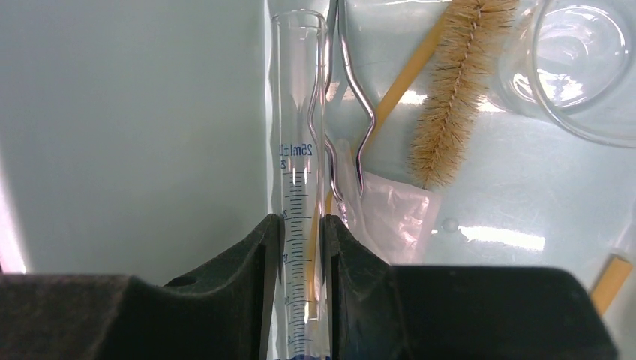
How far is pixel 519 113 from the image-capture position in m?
0.151

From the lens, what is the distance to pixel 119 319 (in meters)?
0.033

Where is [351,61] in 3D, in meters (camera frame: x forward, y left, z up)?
(0.168, -0.017, 0.063)

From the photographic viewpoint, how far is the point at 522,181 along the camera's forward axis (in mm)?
159

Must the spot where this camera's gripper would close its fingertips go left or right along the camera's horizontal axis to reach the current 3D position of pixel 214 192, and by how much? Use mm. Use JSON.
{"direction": "left", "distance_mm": 32}

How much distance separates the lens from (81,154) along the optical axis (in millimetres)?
78

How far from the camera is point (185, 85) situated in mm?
105

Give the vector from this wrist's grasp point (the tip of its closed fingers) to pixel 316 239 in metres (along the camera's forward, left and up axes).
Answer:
(-0.015, -0.007, -0.006)

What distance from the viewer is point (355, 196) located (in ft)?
0.605

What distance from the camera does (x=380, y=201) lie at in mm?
180

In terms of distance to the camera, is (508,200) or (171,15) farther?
(508,200)

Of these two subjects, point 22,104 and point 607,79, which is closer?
point 22,104

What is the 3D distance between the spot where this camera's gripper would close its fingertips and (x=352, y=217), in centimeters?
4.8

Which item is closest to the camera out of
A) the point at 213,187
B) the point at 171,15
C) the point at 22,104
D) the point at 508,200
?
the point at 22,104

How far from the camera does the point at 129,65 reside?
3.41 inches

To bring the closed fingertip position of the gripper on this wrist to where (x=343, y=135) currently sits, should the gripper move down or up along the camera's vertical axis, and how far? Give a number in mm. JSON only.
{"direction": "up", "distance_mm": 44}

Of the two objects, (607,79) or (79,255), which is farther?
(607,79)

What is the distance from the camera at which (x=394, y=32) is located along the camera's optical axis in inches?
6.23

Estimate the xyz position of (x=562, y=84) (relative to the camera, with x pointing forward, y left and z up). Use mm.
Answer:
(142, -108, 44)

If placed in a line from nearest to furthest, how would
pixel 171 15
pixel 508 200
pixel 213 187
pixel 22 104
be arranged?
pixel 22 104 → pixel 171 15 → pixel 213 187 → pixel 508 200

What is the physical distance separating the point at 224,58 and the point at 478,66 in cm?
10.7

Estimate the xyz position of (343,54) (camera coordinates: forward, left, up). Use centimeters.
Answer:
(16.7, -1.3, 6.6)

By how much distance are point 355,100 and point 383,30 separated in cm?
3.7

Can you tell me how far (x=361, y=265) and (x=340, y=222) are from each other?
0.153 feet

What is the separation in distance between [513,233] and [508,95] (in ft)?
0.231

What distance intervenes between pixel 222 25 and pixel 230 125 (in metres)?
0.036

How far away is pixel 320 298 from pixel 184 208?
6.6 cm
